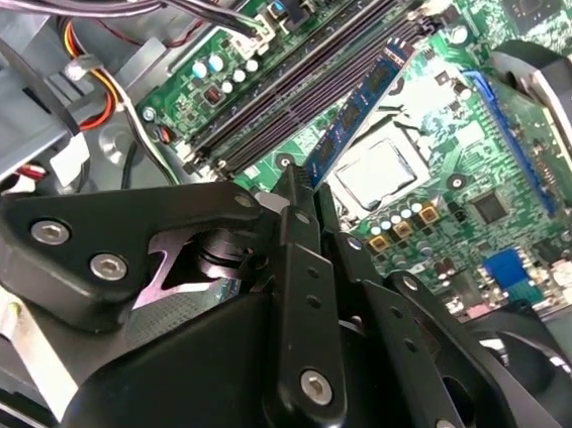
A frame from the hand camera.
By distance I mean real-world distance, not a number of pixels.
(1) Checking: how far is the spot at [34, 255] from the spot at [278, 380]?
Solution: Straight line: 0.046 m.
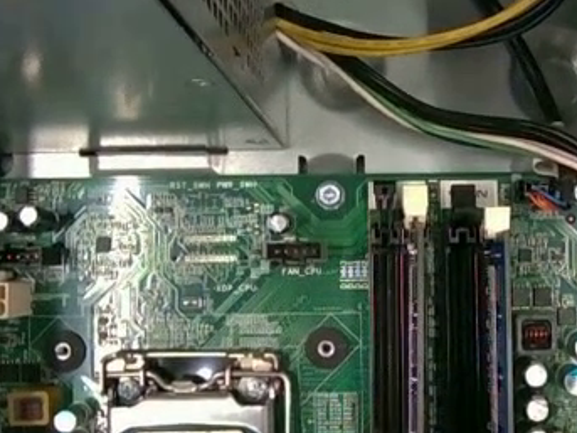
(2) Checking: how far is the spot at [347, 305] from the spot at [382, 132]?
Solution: Straight line: 0.053 m.
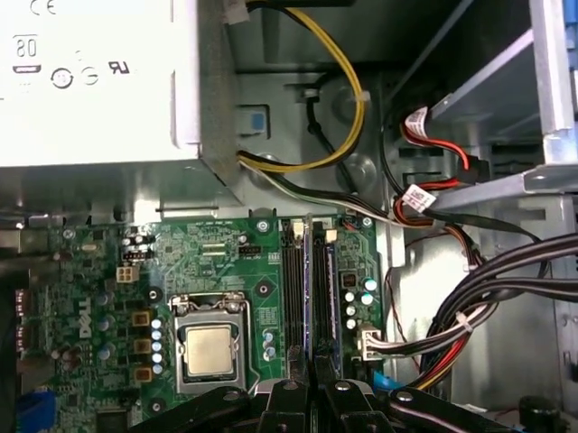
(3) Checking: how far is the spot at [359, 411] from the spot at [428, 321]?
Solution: Straight line: 0.198 m.
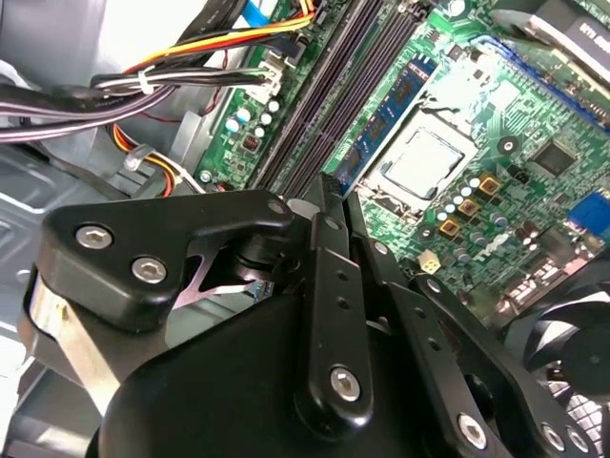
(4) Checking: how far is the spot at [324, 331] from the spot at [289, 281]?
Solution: Straight line: 0.040 m.
